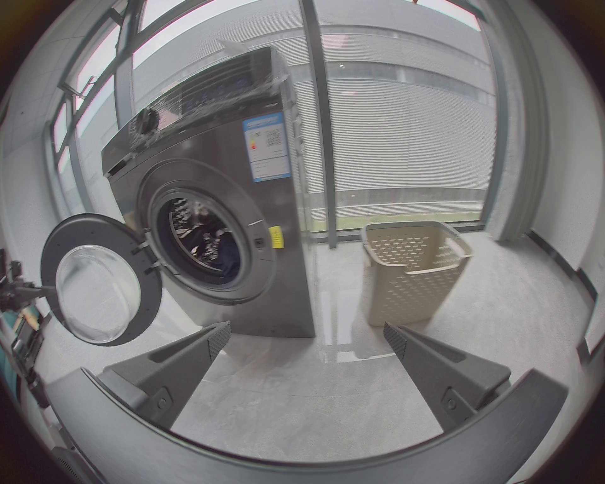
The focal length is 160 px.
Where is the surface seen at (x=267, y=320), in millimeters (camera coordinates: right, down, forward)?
(-127, 277, 535)

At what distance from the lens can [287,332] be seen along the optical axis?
57.2cm

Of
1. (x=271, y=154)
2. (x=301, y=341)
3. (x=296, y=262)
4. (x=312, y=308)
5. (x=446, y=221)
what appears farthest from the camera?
(x=446, y=221)

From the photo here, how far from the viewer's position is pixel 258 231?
0.347 meters

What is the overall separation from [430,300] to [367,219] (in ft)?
2.461

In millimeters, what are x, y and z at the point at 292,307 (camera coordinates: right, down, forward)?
(-33, 199, 477)

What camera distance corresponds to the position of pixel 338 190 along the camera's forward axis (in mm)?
1019

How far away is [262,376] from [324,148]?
105.4cm

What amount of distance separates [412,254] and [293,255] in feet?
1.934

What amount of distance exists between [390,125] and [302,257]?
3.198 ft

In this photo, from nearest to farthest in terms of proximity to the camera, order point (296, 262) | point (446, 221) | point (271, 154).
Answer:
point (271, 154) < point (296, 262) < point (446, 221)

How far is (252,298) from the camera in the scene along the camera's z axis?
1.571ft

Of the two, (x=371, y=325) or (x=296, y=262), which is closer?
(x=296, y=262)

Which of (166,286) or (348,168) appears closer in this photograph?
(166,286)

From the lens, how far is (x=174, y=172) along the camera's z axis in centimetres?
28.2

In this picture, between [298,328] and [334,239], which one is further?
[334,239]

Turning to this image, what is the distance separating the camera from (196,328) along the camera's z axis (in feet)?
2.162

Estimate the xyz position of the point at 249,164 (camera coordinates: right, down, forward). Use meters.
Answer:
(-0.095, -0.137, 0.268)

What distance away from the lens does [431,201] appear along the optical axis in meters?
1.019

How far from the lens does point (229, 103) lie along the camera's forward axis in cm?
20.3

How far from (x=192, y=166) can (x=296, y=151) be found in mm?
210

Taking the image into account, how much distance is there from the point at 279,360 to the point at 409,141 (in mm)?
1340

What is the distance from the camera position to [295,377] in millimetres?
470
